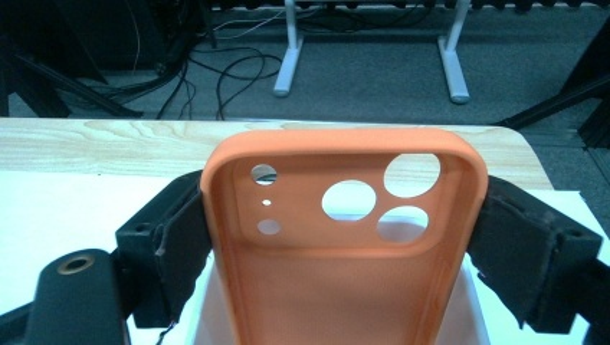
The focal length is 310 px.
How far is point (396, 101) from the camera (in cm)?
134.1
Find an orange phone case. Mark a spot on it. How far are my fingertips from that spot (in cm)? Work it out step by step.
Where the fingertips would meet: pixel (329, 190), depth ≈ 11.2 cm
Orange phone case: pixel (328, 283), depth ≈ 10.7 cm
Ahead = object depth - fingertip depth = 10.7 - 11.2 = -0.5 cm
Right of the fingertips ≈ -0.1 cm
Down from the fingertips ≈ 3.2 cm
Total distance = √(ahead² + right² + down²) = √((-0.5)² + (-0.1)² + 3.2²) = 3.2 cm
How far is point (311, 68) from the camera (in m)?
1.52
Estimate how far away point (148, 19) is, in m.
1.30
